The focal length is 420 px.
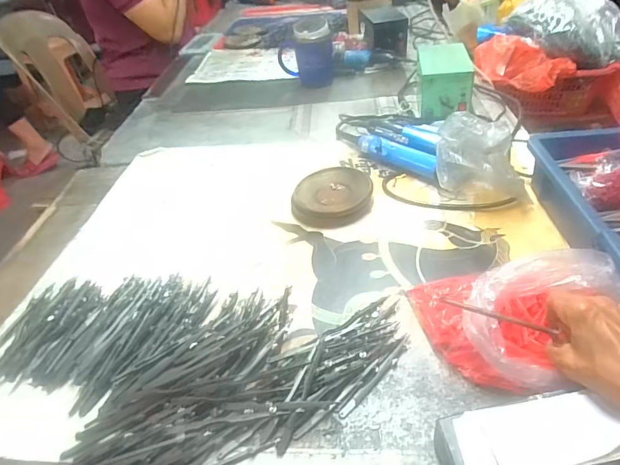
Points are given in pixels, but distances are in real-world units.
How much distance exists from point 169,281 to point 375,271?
0.26 metres

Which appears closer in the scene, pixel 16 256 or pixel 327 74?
pixel 16 256

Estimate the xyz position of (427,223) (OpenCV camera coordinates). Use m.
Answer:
(0.163, -0.013, 0.562)

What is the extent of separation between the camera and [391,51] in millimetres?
999

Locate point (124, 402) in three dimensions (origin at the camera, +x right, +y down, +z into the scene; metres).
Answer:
(-0.172, 0.159, 0.403)

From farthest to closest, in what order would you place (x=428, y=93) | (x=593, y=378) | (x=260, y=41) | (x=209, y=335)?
(x=260, y=41) > (x=428, y=93) > (x=209, y=335) > (x=593, y=378)

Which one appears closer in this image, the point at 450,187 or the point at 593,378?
the point at 593,378

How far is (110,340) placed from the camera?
45.5 centimetres

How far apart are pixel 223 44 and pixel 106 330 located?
1.04m

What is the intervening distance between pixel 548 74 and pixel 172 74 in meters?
0.93

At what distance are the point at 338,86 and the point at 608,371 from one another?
2.727ft

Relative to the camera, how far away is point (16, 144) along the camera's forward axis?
221.6cm

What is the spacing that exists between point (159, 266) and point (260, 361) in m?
0.23

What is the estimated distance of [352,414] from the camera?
377mm

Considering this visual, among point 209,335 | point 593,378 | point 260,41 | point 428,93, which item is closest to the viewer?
point 593,378

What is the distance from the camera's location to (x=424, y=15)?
4.428ft

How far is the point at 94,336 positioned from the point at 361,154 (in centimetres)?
47.7

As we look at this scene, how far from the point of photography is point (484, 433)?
303mm

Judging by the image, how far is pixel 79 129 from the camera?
1.42m

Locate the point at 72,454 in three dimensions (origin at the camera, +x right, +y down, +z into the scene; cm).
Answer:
(-20.8, 19.5, 38.3)

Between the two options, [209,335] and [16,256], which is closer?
[209,335]

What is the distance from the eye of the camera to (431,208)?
587mm

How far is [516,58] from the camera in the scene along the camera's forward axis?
0.87m
